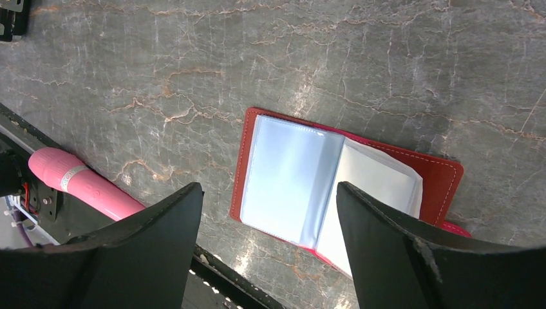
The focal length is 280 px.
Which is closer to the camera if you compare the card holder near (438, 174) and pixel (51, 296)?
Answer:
Pixel (51, 296).
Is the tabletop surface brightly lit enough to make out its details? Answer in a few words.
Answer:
Yes, it's clearly lit.
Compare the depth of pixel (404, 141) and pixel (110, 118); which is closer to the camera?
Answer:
Pixel (404, 141).
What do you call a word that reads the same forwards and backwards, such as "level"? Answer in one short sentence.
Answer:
A word like that is called a palindrome.
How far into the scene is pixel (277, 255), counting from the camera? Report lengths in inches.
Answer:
Around 9.8 inches.
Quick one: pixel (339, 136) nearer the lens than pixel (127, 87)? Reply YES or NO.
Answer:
YES.
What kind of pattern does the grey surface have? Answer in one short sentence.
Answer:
It has a stone-like pattern with thin, crack-like veins in brownish and pale tones.
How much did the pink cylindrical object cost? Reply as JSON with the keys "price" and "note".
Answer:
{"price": null, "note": "The price can't be told from the photo."}
